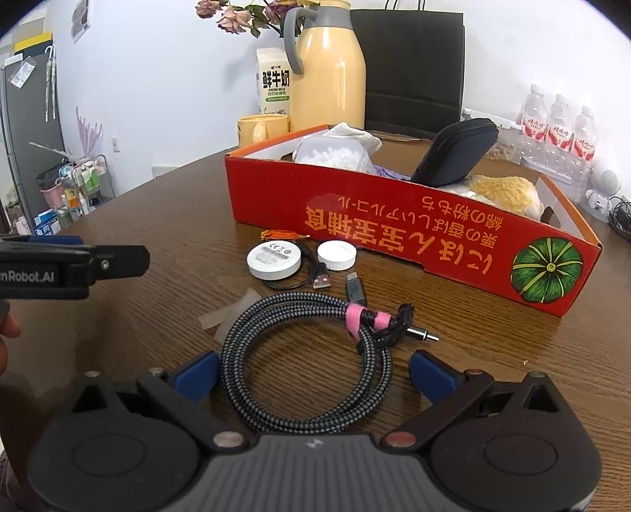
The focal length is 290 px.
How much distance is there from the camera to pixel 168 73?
2.605ft

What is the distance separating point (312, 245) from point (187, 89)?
0.987m

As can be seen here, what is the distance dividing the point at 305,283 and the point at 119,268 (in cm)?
12.5

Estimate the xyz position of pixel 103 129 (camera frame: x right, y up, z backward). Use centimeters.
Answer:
(-123.2, 89.7, -117.5)

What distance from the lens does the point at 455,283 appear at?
0.211 meters

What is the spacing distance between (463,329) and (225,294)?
0.165 metres

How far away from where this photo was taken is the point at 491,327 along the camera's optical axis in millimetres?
175

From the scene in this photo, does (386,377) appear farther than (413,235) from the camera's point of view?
No

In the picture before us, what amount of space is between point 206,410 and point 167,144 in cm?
123.6

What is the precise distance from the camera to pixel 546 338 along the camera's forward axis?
0.163 meters

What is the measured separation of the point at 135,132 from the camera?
1.059m

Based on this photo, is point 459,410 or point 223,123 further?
point 223,123

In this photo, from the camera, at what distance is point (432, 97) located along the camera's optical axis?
439 mm

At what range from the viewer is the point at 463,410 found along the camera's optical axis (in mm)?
66

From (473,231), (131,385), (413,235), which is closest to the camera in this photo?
(131,385)

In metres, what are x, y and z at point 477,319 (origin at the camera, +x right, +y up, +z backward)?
(0.112, -0.024, -0.181)

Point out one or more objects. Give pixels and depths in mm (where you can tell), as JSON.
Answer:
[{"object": "white round puck", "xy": [274, 260], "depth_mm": 212}, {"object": "small orange scrap", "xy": [276, 235], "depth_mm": 247}, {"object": "coiled braided cable", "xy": [304, 355]}, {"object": "translucent strip", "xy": [229, 311], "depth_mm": 186}, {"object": "dark pouch", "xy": [458, 152], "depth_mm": 201}, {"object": "white cap", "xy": [336, 255], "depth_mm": 223}]

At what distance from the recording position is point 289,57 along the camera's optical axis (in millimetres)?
364
